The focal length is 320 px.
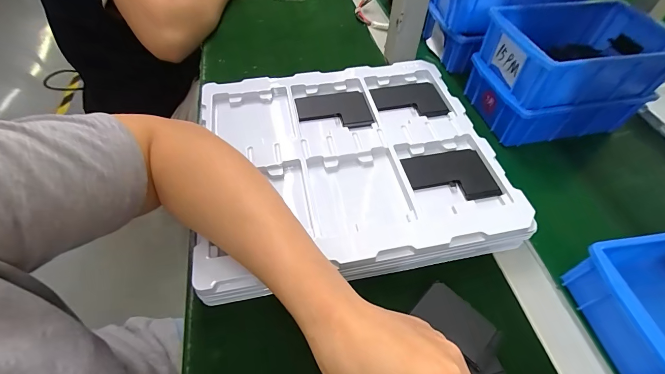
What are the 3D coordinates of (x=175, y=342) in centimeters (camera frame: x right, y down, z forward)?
(-22.2, 22.1, 45.8)

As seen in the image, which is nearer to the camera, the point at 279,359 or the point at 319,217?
the point at 279,359

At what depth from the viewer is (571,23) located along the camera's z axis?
441 mm

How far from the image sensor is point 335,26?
1.877 ft

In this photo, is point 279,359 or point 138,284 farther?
point 138,284

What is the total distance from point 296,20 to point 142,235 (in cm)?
84.5

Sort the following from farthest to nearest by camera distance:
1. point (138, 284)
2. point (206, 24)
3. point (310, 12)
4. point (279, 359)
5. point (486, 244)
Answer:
point (138, 284), point (310, 12), point (206, 24), point (486, 244), point (279, 359)

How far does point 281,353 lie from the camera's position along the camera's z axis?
0.273 meters

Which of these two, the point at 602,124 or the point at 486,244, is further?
the point at 602,124

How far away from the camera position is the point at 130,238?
1.028 m

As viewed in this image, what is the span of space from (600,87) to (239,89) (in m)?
0.435

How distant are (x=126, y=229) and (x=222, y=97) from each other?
826mm

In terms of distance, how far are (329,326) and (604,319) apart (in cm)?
25.1

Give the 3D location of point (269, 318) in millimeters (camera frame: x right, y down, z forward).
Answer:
(-56, 117, 287)

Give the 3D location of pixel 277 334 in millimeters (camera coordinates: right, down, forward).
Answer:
(-48, 128, 280)

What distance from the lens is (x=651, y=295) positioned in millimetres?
307

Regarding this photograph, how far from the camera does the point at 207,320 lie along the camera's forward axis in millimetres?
279

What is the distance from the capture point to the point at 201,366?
0.260 metres

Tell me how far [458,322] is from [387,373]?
0.121m

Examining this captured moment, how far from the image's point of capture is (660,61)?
35.8 cm

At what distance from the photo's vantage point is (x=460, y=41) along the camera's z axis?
0.470m

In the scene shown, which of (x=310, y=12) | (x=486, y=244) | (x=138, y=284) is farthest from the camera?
(x=138, y=284)

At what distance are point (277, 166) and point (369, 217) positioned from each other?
0.367 ft
